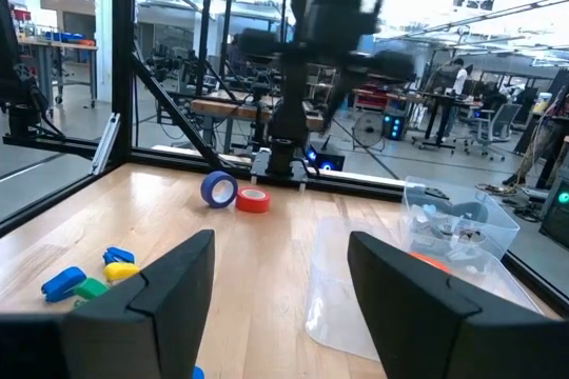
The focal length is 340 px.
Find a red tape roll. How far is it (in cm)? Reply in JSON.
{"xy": [253, 199], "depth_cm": 59.7}
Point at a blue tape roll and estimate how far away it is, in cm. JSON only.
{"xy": [220, 198], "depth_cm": 59.8}
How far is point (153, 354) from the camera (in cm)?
6.1
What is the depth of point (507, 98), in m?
4.526
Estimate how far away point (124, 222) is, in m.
0.509
